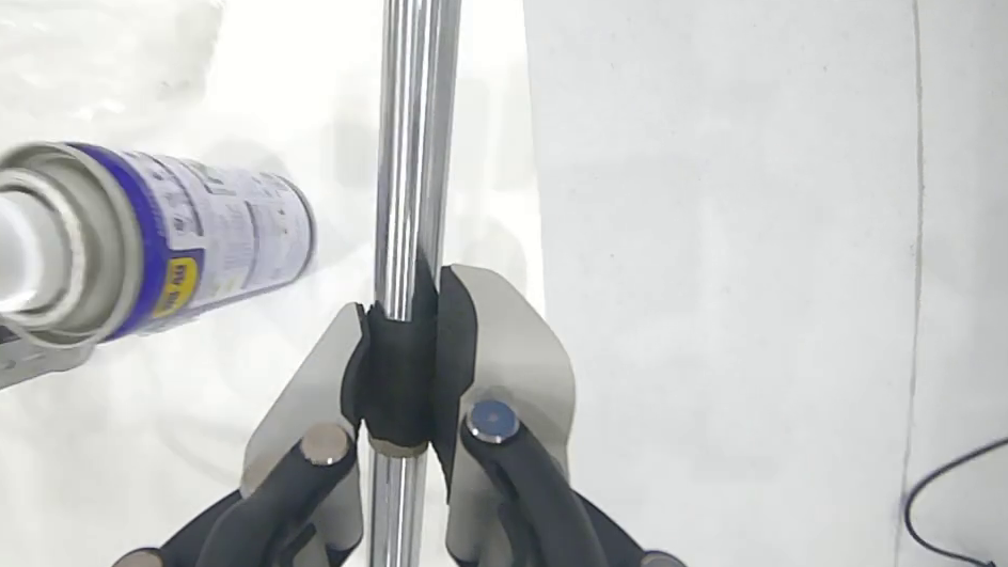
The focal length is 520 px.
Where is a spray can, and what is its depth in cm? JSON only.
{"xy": [90, 246], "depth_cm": 9.8}
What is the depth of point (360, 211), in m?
0.188
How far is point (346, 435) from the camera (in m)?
0.086
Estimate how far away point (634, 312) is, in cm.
74.3
